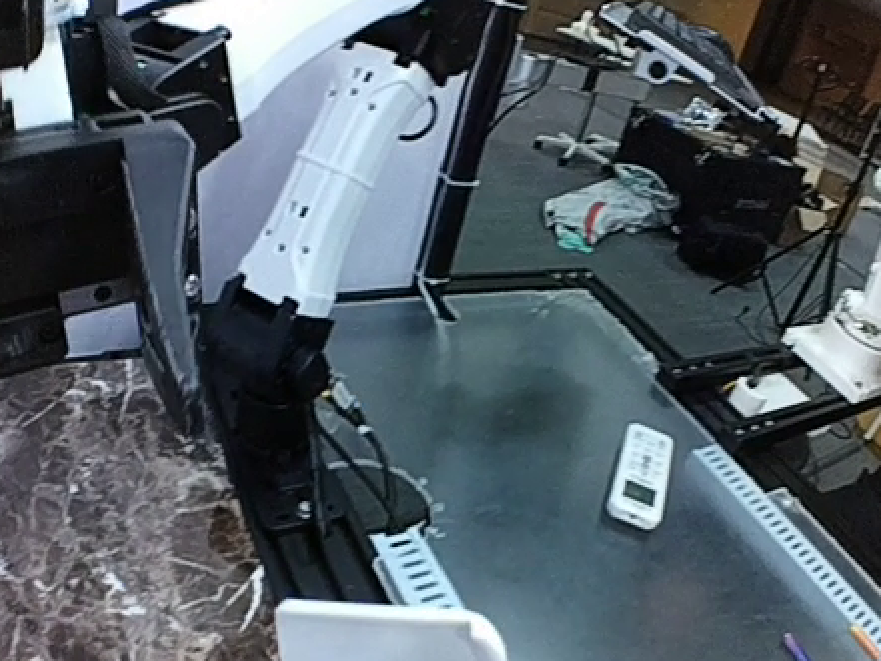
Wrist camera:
viewer distance to the white remote control at (637, 497)	59.9 cm.
width of the white remote control at (637, 497)	5.0 cm.
